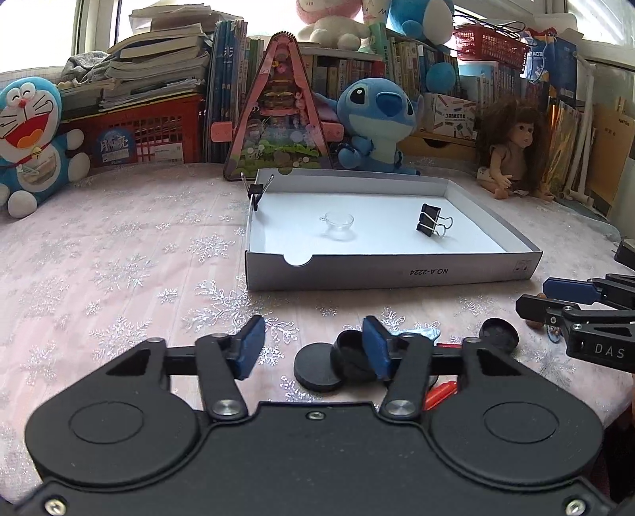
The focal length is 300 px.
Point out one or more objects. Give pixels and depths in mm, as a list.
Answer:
- pink snowflake tablecloth [119,258]: 245 mm
- flat black lid [316,367]: 162 mm
- small black pot [349,353]: 156 mm

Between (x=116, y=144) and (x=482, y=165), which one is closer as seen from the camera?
(x=116, y=144)

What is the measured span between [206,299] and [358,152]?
1.233 ft

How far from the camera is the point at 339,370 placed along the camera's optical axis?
158 millimetres

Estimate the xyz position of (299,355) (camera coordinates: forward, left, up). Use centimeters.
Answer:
(17.0, 1.0, -6.3)

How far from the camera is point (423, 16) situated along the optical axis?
488 mm

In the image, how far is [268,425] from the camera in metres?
0.054

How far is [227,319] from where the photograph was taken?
0.198 m

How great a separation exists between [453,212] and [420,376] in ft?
1.261

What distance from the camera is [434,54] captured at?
0.560 meters

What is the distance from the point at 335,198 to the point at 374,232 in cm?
10.1

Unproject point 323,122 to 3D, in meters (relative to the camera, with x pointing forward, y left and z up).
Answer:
(0.502, -0.014, 0.232)

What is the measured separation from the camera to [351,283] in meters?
0.232

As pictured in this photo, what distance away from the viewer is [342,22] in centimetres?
52.5

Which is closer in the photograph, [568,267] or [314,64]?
[568,267]

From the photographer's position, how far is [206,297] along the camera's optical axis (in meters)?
0.214

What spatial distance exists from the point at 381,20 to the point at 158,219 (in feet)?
2.080

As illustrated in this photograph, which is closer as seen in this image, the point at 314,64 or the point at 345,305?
the point at 345,305
